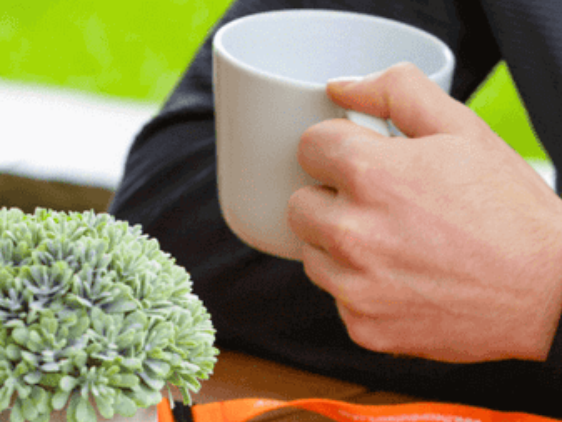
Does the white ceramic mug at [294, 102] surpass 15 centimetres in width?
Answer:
No
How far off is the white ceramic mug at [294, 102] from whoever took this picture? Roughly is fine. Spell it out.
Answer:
Seventy-three centimetres
